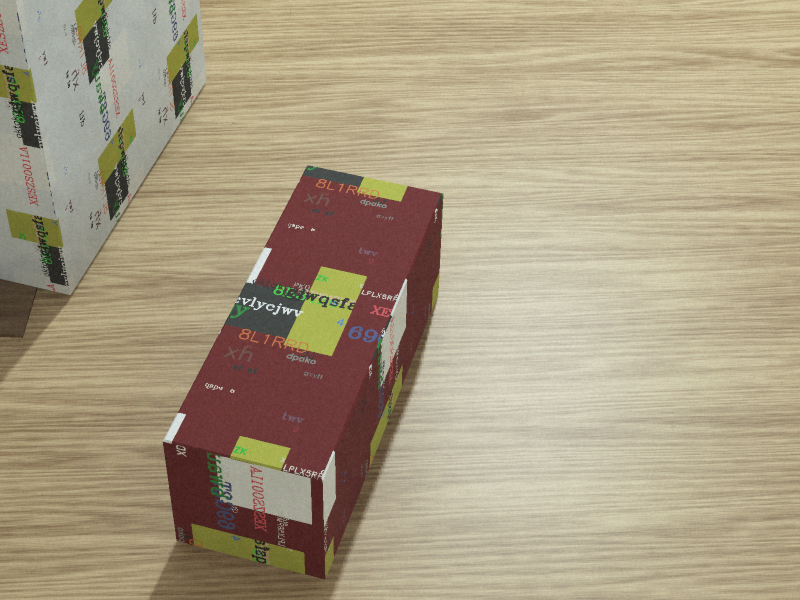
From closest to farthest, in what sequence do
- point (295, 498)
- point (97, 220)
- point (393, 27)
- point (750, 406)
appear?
point (295, 498) → point (750, 406) → point (97, 220) → point (393, 27)

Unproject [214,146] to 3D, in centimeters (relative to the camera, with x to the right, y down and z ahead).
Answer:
(-11.0, -9.1, 92.7)

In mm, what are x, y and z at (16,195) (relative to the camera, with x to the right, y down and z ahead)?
(-194, -53, 792)

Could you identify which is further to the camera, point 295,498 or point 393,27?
point 393,27

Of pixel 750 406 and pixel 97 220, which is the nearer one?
pixel 750 406

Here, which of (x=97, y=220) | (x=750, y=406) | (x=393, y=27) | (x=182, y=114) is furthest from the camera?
(x=393, y=27)

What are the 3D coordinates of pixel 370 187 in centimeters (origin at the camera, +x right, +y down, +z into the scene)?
(-1.5, -5.7, 79.2)

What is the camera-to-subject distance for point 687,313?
837 mm

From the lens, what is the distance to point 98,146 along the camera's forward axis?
827mm

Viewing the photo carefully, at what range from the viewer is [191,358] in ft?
2.648

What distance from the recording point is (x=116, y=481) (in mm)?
750

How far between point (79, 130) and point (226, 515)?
0.226 meters

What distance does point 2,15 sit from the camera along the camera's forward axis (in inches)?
27.95

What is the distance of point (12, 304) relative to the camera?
0.830 metres

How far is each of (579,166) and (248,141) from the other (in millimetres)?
197

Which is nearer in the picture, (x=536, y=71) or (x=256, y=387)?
(x=256, y=387)

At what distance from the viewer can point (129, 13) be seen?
829 mm

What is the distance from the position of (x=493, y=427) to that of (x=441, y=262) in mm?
120

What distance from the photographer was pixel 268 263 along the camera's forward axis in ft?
2.467

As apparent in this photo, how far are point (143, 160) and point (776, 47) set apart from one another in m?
0.413

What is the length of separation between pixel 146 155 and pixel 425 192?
0.633 ft

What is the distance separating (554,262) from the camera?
2.829 ft

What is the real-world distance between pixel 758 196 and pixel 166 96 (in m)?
0.348
